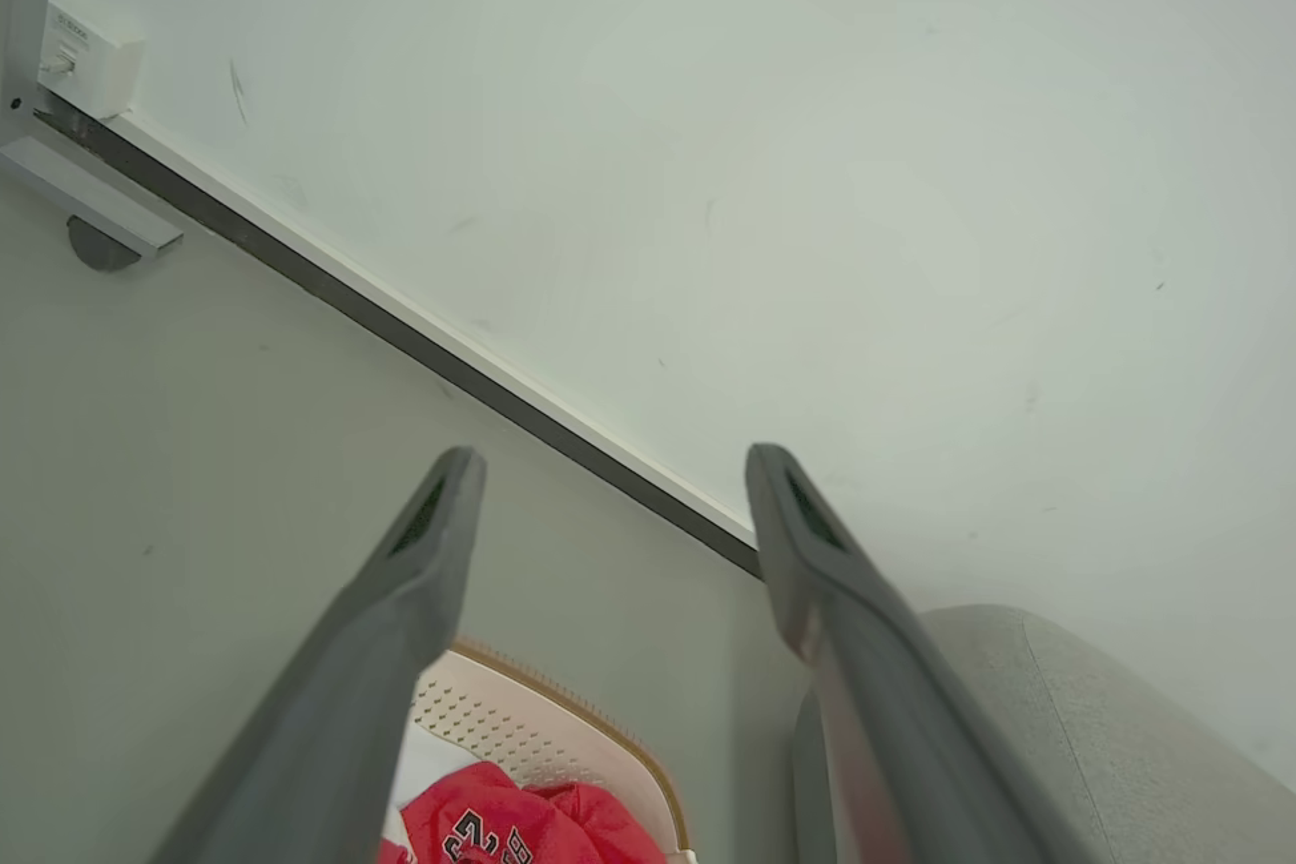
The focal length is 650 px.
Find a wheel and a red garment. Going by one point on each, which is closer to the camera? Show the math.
Wheel: pixel (99, 249), depth ≈ 62.3 cm
Red garment: pixel (477, 822), depth ≈ 44.4 cm
Compare the depths: 44.4 < 62.3
Closer: red garment
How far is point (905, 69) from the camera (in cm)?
57.3
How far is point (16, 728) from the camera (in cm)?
38.9
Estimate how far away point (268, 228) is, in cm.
74.0
